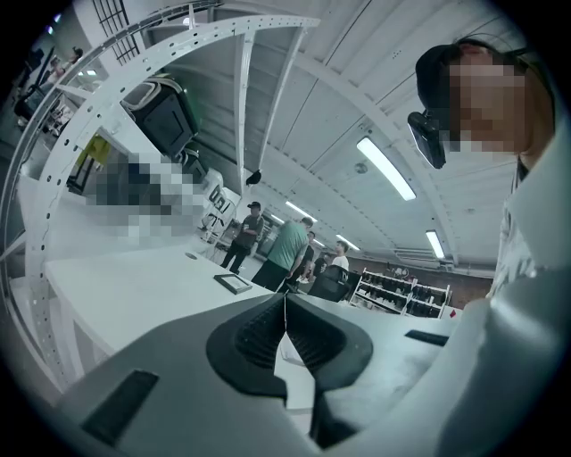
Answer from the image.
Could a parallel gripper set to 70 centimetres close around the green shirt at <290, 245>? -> Yes
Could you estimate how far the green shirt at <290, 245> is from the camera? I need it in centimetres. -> It's roughly 178 centimetres from the lens.
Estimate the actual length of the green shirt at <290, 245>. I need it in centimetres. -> Probably 64 centimetres.
